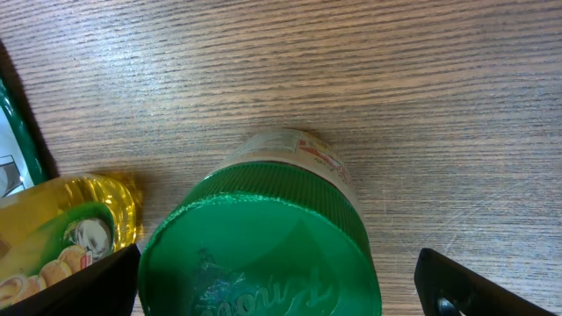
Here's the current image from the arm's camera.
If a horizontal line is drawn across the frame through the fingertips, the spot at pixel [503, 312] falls below it.
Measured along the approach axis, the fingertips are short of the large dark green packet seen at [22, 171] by 7.2cm.
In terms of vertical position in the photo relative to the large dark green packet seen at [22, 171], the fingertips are further down.
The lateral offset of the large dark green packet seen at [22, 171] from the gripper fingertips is 14.8cm left.
